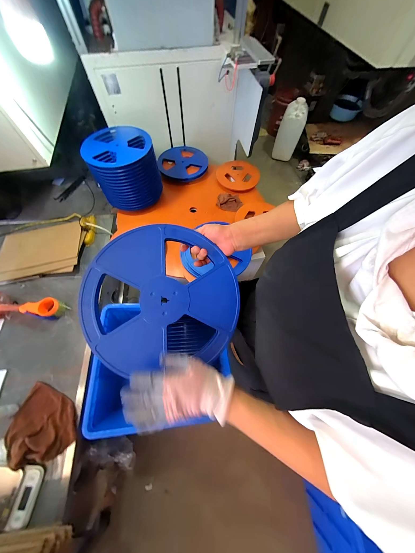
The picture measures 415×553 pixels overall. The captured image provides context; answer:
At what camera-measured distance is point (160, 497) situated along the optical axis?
95.1 centimetres

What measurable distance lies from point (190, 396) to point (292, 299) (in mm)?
219

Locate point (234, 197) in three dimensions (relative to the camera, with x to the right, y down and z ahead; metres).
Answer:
(0.158, -0.485, 1.111)

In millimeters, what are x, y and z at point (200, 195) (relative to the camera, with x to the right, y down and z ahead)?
(-45, -493, 1110)

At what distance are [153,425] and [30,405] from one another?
738 millimetres

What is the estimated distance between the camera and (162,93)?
41.68 inches

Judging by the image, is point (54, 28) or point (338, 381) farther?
point (54, 28)

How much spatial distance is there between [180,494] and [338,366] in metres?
1.365

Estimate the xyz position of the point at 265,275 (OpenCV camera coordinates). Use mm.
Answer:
(101, -4, 325)

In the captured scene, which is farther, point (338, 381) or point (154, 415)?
point (154, 415)

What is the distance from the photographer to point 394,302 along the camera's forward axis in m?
0.163

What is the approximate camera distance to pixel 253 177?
44.84 inches

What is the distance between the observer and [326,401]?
0.194 meters

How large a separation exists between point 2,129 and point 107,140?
0.377 metres

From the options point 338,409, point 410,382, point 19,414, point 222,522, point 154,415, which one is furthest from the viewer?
point 222,522

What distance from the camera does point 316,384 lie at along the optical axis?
20.8cm

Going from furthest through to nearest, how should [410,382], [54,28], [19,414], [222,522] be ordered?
[222,522]
[54,28]
[19,414]
[410,382]

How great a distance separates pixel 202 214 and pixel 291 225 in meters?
0.783

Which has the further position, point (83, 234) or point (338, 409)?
point (83, 234)

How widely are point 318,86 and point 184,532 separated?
3.491 meters

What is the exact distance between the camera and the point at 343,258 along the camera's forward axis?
0.211m

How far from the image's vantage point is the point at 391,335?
0.163 m

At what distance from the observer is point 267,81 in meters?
0.877
